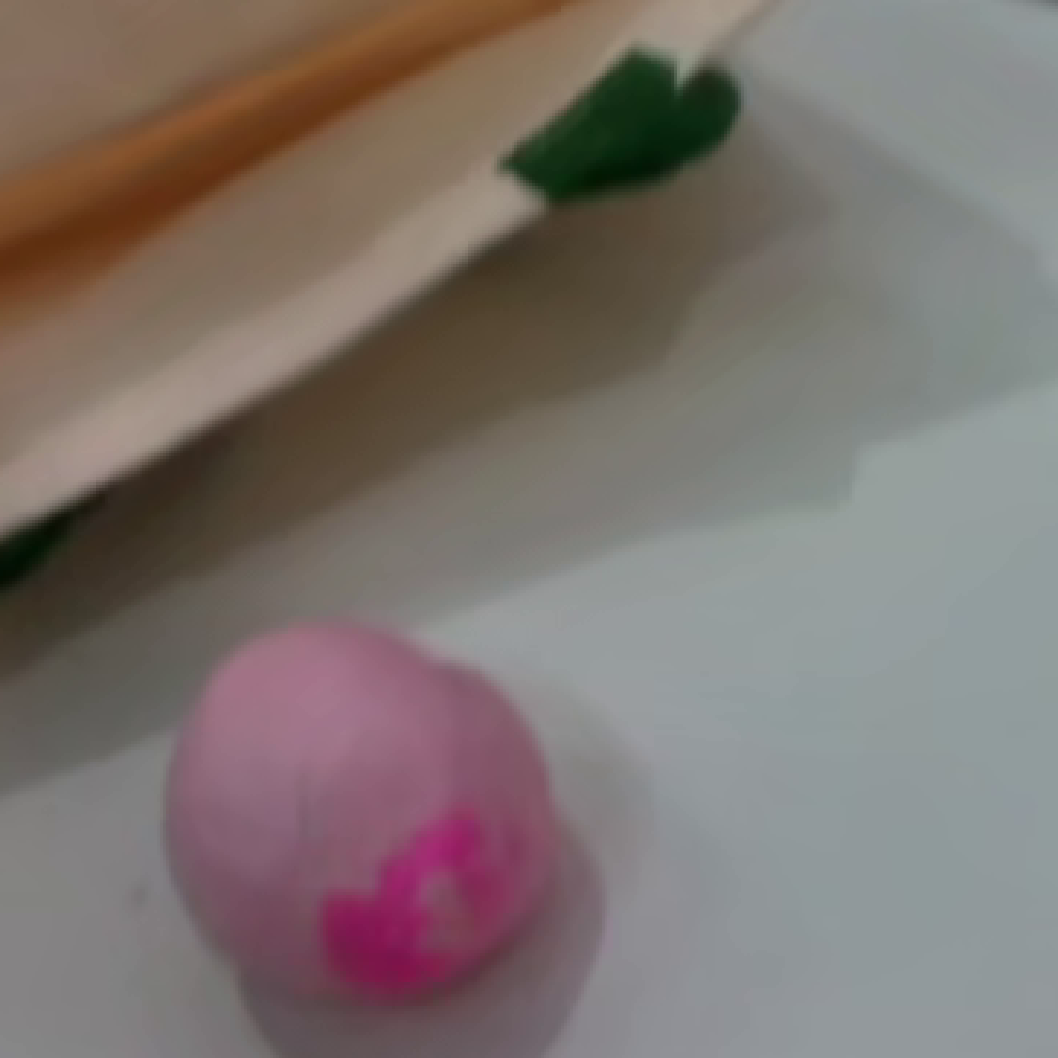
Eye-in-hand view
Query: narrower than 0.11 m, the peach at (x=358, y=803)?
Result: Yes.
